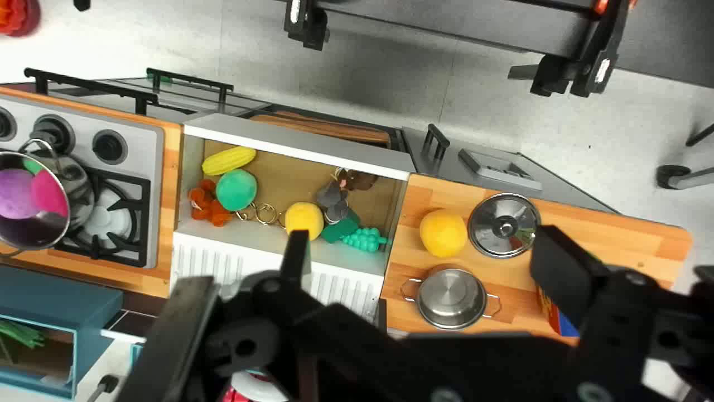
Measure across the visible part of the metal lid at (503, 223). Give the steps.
True span ≈ 9.3 cm
Opposite edges: (503, 193), (503, 258)
Apparent span = 258 − 193 = 65 px
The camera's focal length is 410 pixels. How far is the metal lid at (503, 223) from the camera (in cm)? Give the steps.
Distance = focal length × true span / apparent span = 410 × 9.3 / 65 = 58.7 cm
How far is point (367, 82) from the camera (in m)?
1.103
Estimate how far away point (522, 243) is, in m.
0.569
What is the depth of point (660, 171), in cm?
107.8
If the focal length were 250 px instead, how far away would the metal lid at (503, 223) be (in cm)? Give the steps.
Distance = focal length × true span / apparent span = 250 × 9.3 / 65 = 35.8 cm
